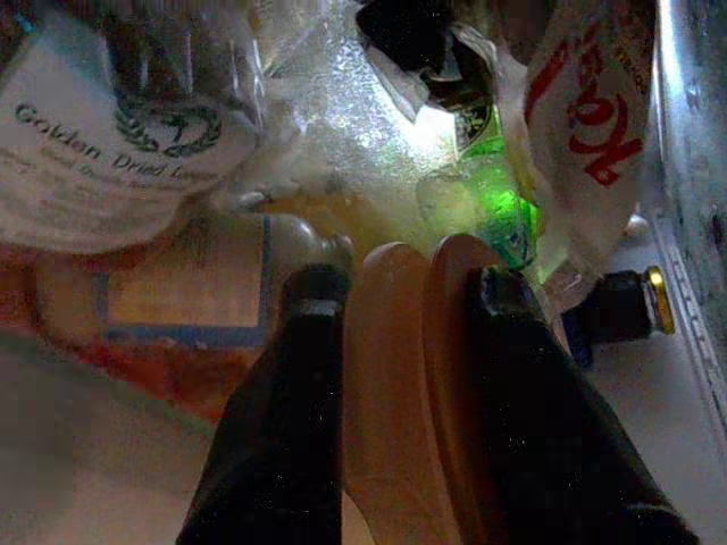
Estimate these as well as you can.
distance camera the labelled white packet seen at 103,136
In centimeters, please. Leave out the unit.
Answer: 11.1
distance camera the tan container seen at 398,387
In centimeters, please. Leave out the unit.
Answer: 7.6
distance camera point 409,489
In centimeters, please. Leave out the unit.
Answer: 7.1
distance camera point 311,249
In centimeters, please. Leave out the unit.
Answer: 24.6
